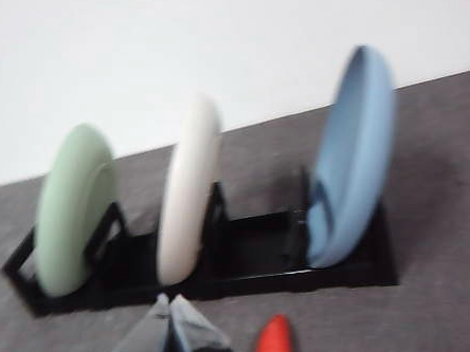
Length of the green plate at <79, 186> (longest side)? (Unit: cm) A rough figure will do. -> ~17 centimetres
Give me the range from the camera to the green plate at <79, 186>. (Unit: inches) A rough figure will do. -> ~18 inches
